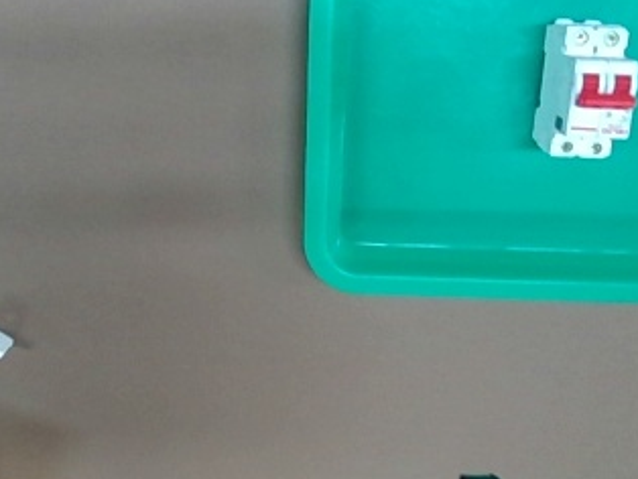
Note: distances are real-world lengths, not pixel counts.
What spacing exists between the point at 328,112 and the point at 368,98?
0.113 feet

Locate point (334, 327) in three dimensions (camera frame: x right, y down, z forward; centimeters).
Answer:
(1.0, 6.2, 56.6)

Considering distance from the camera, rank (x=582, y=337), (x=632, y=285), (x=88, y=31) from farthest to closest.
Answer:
1. (x=582, y=337)
2. (x=632, y=285)
3. (x=88, y=31)

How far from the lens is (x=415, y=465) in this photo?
1.982 ft

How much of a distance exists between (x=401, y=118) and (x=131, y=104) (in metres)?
0.18

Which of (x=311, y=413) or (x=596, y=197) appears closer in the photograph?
(x=596, y=197)

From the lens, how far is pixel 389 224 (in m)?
0.54

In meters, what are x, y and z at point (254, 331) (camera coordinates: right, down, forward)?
(-0.047, 0.066, 0.567)

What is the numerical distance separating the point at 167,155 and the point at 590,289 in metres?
0.29

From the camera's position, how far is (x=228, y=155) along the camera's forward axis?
524mm

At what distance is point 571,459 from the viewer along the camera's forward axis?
0.60 m

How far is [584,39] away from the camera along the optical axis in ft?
1.52

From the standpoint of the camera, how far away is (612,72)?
0.44 meters

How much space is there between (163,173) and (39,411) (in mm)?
214

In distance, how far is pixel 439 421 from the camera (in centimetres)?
59.1

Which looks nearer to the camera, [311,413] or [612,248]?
[612,248]

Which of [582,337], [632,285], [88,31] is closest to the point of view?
[88,31]

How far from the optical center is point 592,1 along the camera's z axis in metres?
0.49

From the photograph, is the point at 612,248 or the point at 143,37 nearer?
the point at 143,37

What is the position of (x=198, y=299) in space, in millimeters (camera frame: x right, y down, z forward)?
(-86, 42, 559)

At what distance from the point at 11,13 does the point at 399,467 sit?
16.76 inches

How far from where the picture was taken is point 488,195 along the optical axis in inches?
20.96

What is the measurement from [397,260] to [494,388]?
0.13 m
